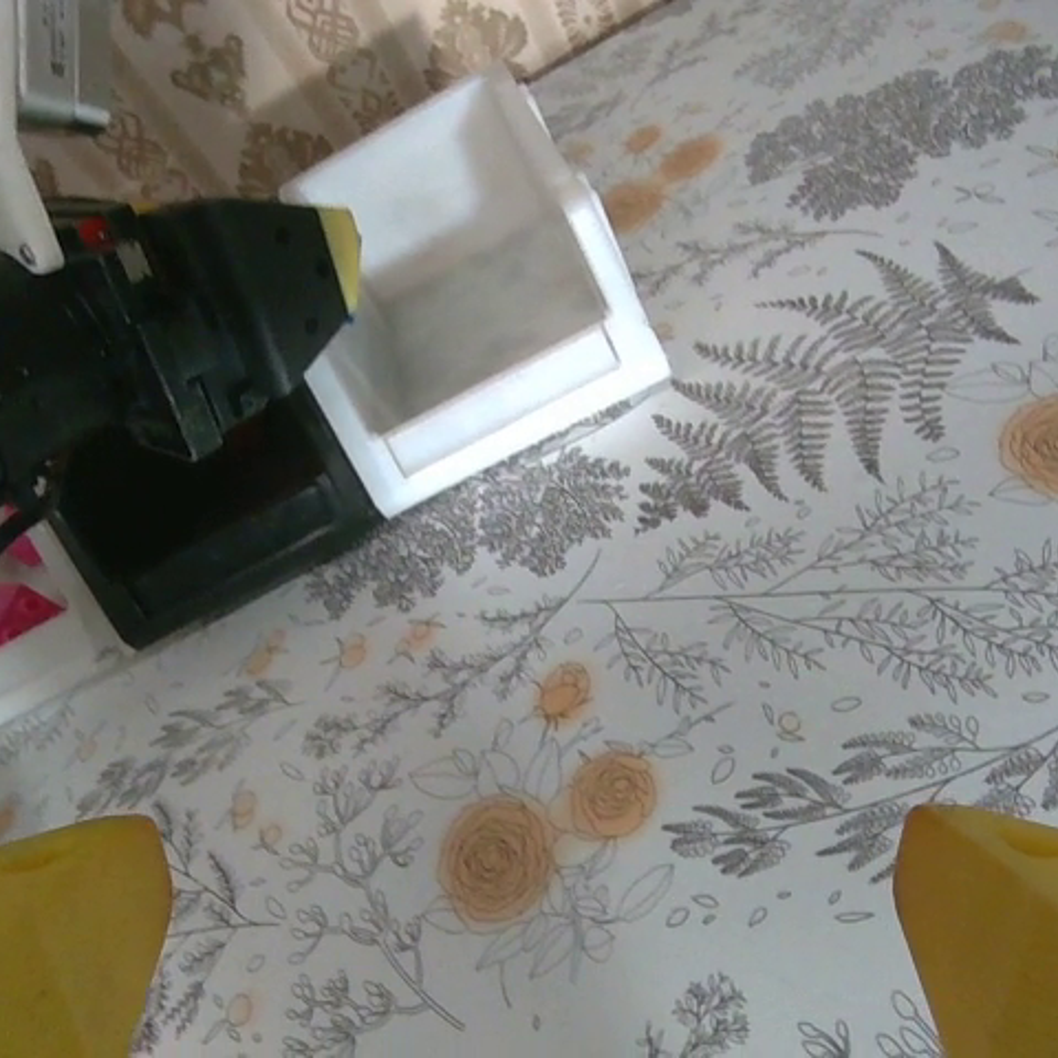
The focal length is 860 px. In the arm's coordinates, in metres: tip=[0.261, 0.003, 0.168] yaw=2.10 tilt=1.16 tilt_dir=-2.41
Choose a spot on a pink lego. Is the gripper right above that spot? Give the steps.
Pink lego: at (18, 607)
Spot straight below the gripper: (808, 1041)
Error right in the picture: about -0.313 m
Error up in the picture: about 0.192 m
Picture right, in the arm's axes = (cos(yaw), sin(yaw)) = (cos(2.10), sin(2.10)) = (-0.505, 0.863)
Picture up, in the arm's axes = (-sin(yaw), cos(yaw)) = (-0.863, -0.505)
Move = error right * picture right + error up * picture up = -0.313 * (-0.505, 0.863) + 0.192 * (-0.863, -0.505) = (-0.008, -0.367) m
Target = tip + move = (0.261, 0.003) + (-0.008, -0.367) = (0.253, -0.364) m
Distance to move = sqrt((-0.008)^2 + (-0.367)^2) = 0.367 m
Lined up (within 0.02 m)? 0.367 >= 0.02, so no
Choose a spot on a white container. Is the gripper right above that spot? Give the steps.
White container: at (499, 331)
Spot straight below the gripper: (808, 1041)
Error right in the picture: about -0.076 m
Error up in the picture: about 0.291 m
Picture right, in the arm's axes = (cos(yaw), sin(yaw)) = (cos(2.10), sin(2.10)) = (-0.505, 0.863)
Picture up, in the arm's axes = (-sin(yaw), cos(yaw)) = (-0.863, -0.505)
Move = error right * picture right + error up * picture up = -0.076 * (-0.505, 0.863) + 0.291 * (-0.863, -0.505) = (-0.213, -0.213) m
Target = tip + move = (0.261, 0.003) + (-0.213, -0.213) = (0.048, -0.210) m
Distance to move = sqrt((-0.213)^2 + (-0.213)^2) = 0.301 m
Lined up (within 0.02 m)? 0.301 >= 0.02, so no
